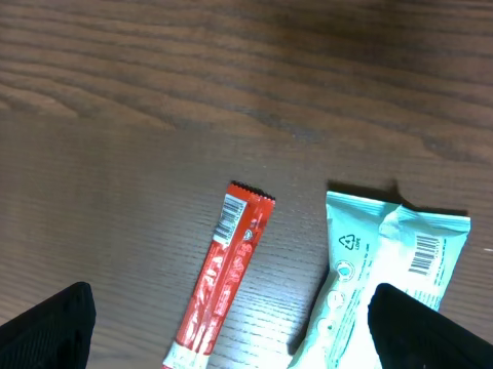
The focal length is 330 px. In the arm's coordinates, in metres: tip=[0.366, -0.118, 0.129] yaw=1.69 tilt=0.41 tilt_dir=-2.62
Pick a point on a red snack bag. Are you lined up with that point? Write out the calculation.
Red snack bag: at (248, 208)
Going straight down, the gripper lands at: (259, 220)
Error right in the image ≈ -0.007 m
Error up in the image ≈ 0.008 m
Image right, in the arm's axes = (cos(yaw), sin(yaw)) = (cos(1.69), sin(1.69)) = (-0.119, 0.993)
Image up, in the arm's axes = (-sin(yaw), cos(yaw)) = (-0.993, -0.119)
Move = error right · image right + error up · image up = -0.007 · (-0.119, 0.993) + 0.008 · (-0.993, -0.119) = (-0.007, -0.008) m
Target = tip + move = (0.366, -0.118) + (-0.007, -0.008) = (0.359, -0.126) m
Length of the move = √((-0.007)² + (-0.008)²) = 0.011 m
Lined up (within 0.02 m)? 0.011 < 0.02, so yes
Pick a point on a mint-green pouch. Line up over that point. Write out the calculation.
Mint-green pouch: at (395, 245)
Going straight down, the gripper lands at: (259, 220)
Error right in the image ≈ 0.082 m
Error up in the image ≈ -0.008 m
Image right, in the arm's axes = (cos(yaw), sin(yaw)) = (cos(1.69), sin(1.69)) = (-0.119, 0.993)
Image up, in the arm's axes = (-sin(yaw), cos(yaw)) = (-0.993, -0.119)
Move = error right · image right + error up · image up = 0.082 · (-0.119, 0.993) + (-0.008) · (-0.993, -0.119) = (-0.002, 0.082) m
Target = tip + move = (0.366, -0.118) + (-0.002, 0.082) = (0.364, -0.036) m
Length of the move = √((-0.002)² + 0.082²) = 0.082 m
Lined up already (within 0.02 m)? 0.082 ≥ 0.02, so no
